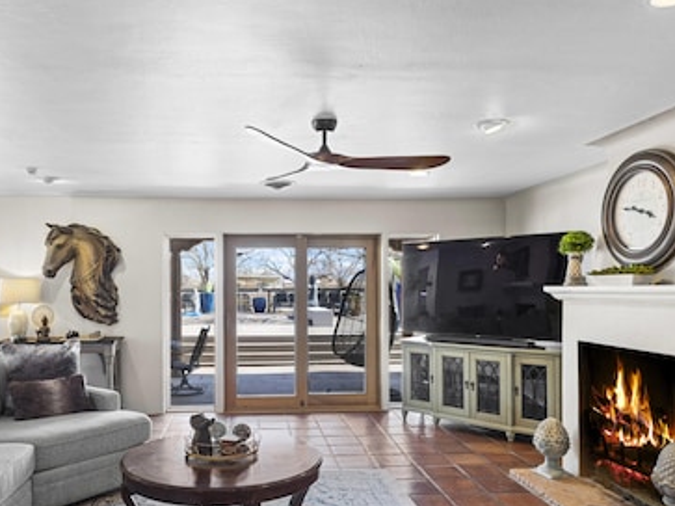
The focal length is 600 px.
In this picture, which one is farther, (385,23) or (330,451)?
(330,451)

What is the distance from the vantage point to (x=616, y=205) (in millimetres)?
3927

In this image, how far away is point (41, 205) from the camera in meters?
5.86

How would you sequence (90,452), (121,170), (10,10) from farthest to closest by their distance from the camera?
(121,170)
(90,452)
(10,10)

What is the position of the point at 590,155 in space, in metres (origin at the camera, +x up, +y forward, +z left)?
(0.69, 4.53, -1.79)

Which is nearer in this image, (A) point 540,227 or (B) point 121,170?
(B) point 121,170

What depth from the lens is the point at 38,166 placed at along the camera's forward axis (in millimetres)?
4415

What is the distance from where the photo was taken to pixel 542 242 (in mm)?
5244

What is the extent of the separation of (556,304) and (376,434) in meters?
1.92

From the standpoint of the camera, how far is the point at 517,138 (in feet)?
13.1

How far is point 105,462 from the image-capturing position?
3589 mm

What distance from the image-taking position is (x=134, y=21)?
2.11m

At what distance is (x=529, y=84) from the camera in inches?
117

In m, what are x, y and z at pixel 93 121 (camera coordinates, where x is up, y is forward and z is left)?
(0.74, 3.32, 1.39)

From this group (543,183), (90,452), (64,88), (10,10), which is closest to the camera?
(10,10)

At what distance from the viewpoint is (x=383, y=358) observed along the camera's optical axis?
649cm

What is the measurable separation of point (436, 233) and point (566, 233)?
1842mm

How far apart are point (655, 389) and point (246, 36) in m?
3.03

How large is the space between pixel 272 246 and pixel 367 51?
4.04m

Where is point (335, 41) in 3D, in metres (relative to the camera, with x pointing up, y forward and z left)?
(0.81, 2.37, 0.02)

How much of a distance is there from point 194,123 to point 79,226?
3095 millimetres

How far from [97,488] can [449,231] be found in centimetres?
441

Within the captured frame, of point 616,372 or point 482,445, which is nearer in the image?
point 616,372
